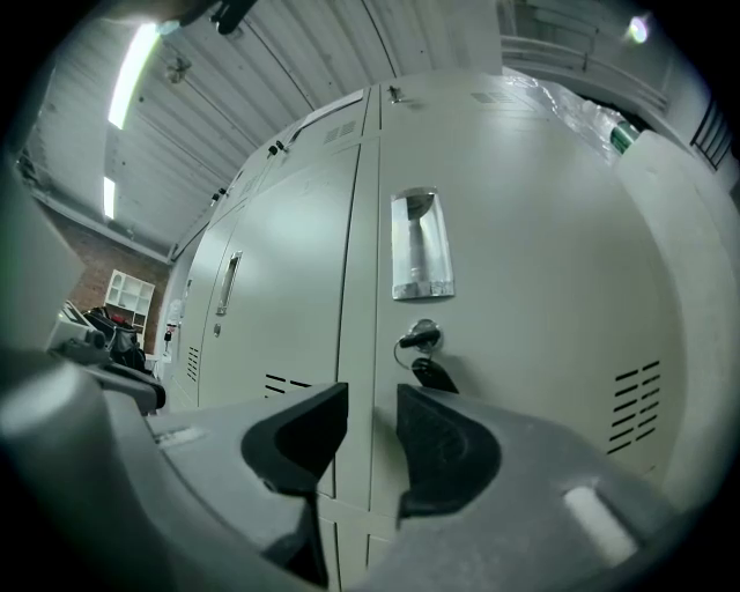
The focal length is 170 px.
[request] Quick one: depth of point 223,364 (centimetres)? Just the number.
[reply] 20.0
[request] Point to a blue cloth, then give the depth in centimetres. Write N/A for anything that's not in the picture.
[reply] N/A
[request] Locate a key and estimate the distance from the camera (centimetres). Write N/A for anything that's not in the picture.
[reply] 419,337, 11.4 centimetres
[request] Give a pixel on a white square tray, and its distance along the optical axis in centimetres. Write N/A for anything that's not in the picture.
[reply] N/A
